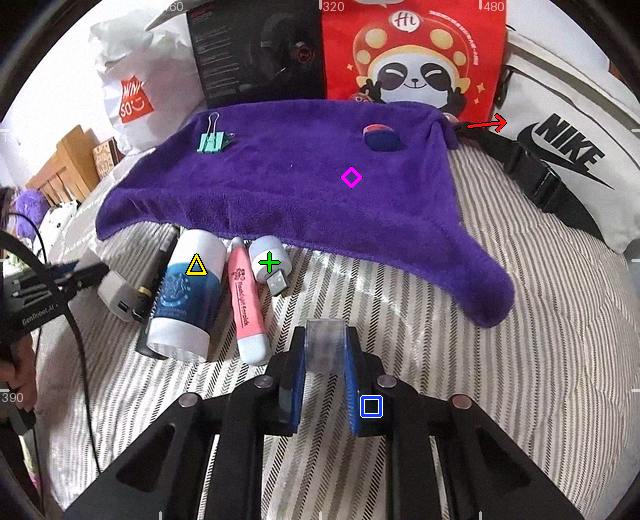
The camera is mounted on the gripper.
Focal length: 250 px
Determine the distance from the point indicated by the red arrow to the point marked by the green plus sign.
roughly 338 millimeters
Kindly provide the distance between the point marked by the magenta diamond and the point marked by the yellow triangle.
About 145 millimeters apart.
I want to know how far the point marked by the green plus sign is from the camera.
The camera is 134 millimeters from the point marked by the green plus sign.
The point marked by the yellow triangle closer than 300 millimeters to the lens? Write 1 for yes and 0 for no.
1
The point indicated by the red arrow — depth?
Depth: 213 millimeters.
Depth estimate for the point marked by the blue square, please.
Its depth is about 71 millimeters.
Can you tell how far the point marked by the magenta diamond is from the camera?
About 202 millimeters.
